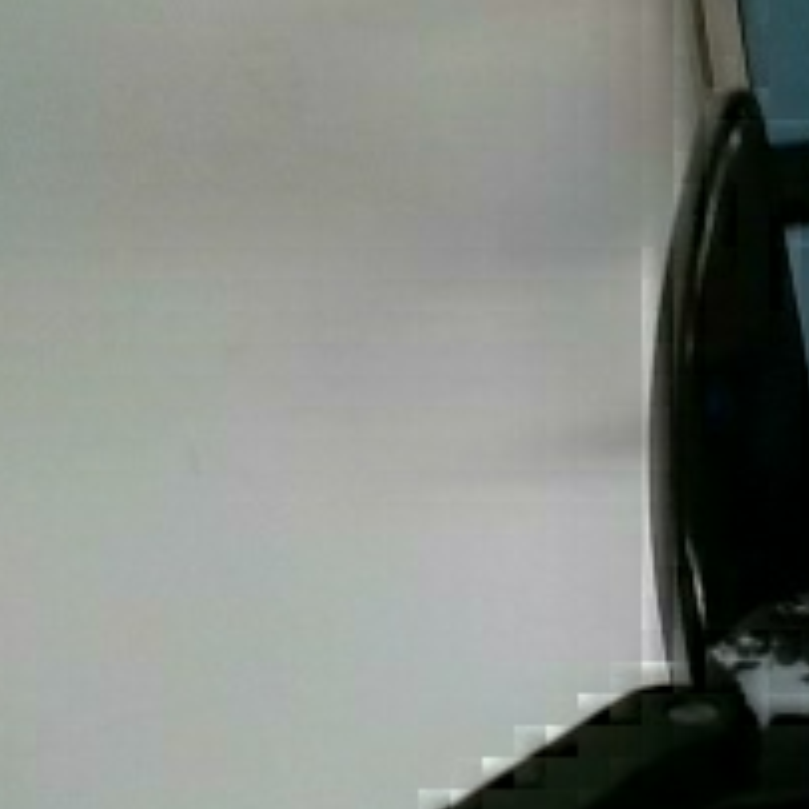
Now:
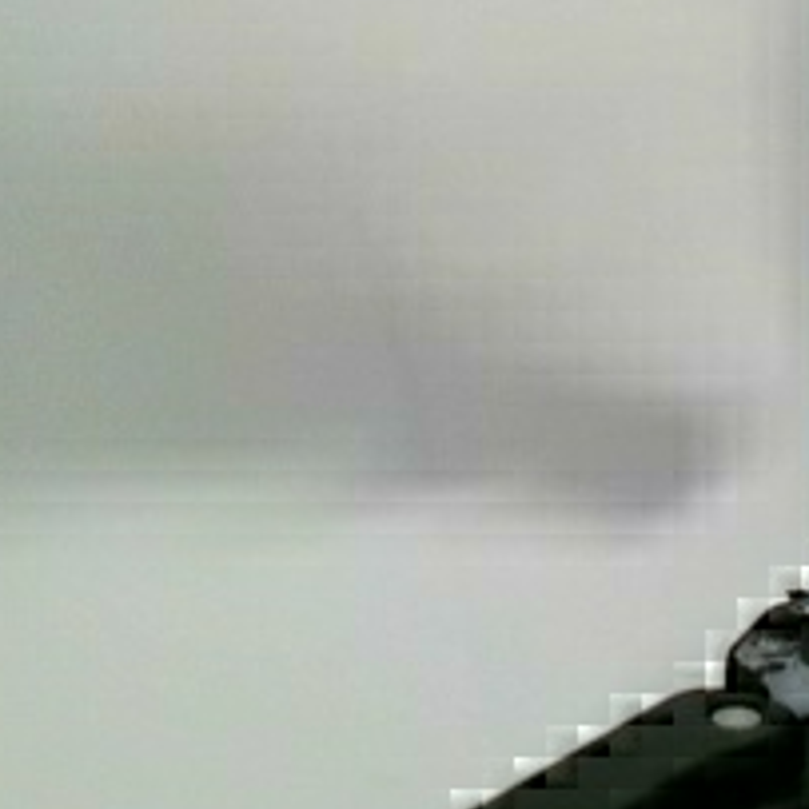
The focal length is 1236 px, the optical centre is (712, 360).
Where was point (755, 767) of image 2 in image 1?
on the gripper
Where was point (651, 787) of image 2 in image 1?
on the gripper
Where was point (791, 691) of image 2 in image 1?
on the gripper
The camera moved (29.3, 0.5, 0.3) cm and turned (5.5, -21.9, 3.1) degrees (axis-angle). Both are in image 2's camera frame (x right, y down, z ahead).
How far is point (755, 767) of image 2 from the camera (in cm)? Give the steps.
Match in image 1: it moves with the camera, so can't triangulate
Depth: about 10.6 cm
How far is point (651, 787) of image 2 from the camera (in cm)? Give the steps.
Match in image 1: it moves with the camera, so can't triangulate
Depth: about 9.6 cm
